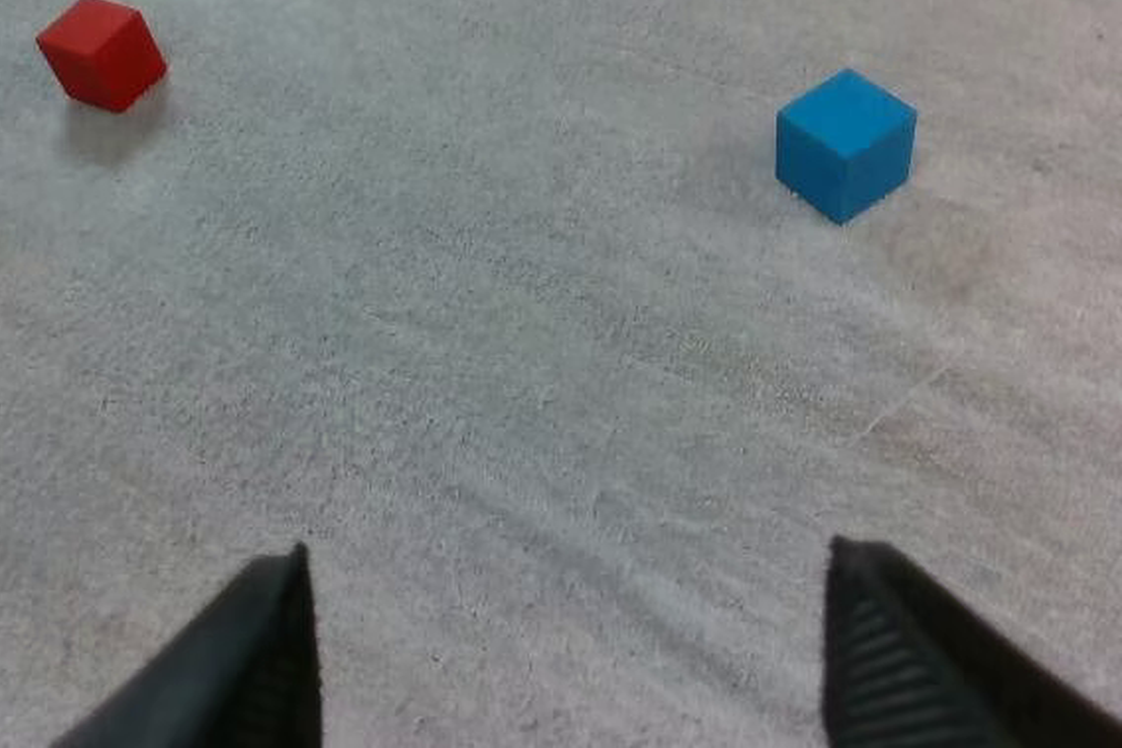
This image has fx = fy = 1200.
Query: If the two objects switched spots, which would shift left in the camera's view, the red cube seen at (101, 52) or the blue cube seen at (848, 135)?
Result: The blue cube
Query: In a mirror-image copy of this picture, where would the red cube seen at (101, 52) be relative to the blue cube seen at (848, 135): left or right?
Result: Right
